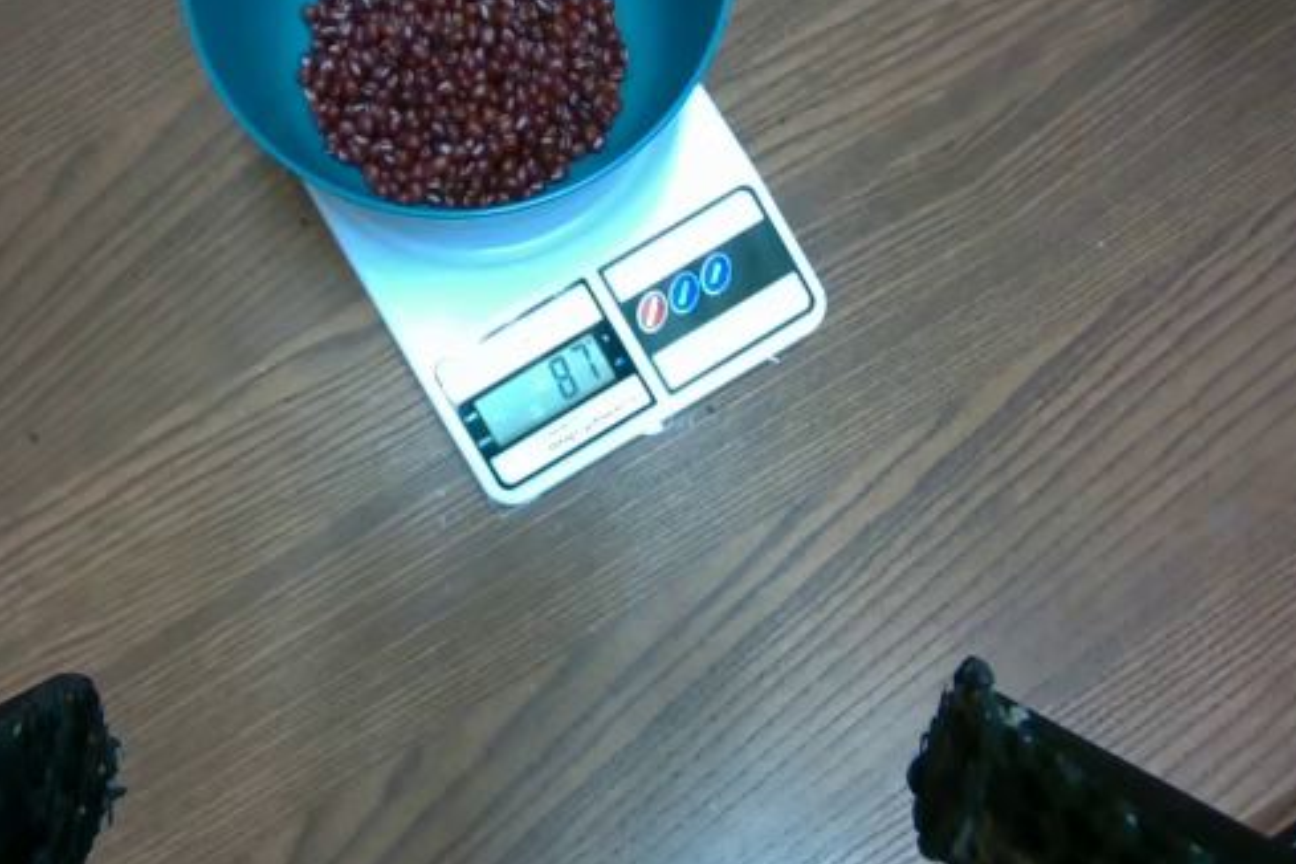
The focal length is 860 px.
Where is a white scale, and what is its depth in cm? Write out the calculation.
Location: (587, 308)
Edges: (406, 354), (751, 163)
Span in pixels = sqrt((751 - 406)^2 + (354 - 163)^2) = 394 px
Physical span: about 15.3 cm
Distance from the camera = focal length * physical span / span in pixels = 860 * 15.3 / 394 = 33.4 cm
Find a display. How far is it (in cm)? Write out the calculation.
Location: (568, 375)
Edges: (488, 424), (602, 356)
Span in pixels = sqrt((602 - 488)^2 + (424 - 356)^2) = 133 px
Physical span: about 5.1 cm
Distance from the camera = focal length * physical span / span in pixels = 860 * 5.1 / 133 = 33.0 cm
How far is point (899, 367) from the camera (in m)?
0.348
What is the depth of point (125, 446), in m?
0.348
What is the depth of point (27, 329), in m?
0.352
